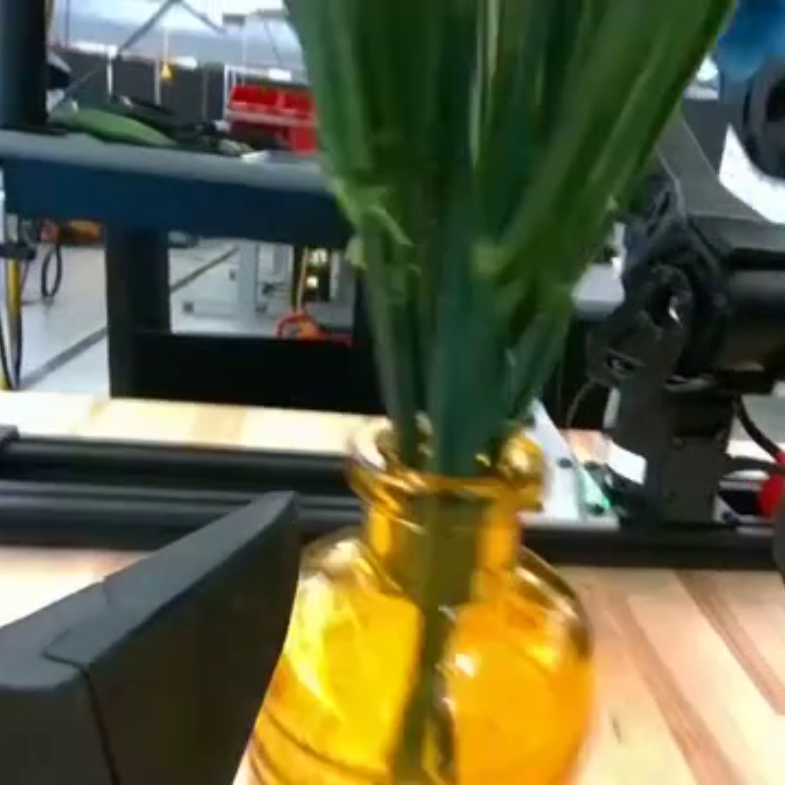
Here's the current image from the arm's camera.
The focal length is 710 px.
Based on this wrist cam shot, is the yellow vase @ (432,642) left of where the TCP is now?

Yep.

